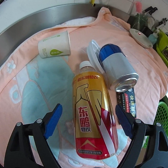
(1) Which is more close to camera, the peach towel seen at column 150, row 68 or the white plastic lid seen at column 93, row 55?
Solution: Going with the white plastic lid.
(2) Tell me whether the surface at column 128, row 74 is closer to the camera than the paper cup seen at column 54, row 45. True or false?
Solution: True
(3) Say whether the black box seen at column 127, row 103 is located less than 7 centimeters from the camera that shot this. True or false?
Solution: False
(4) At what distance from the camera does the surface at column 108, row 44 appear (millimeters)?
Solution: About 172 millimeters from the camera.
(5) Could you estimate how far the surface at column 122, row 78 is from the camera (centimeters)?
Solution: It's roughly 12.3 centimeters from the lens.
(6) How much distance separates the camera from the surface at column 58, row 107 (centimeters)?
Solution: Estimated at 10.3 centimeters.
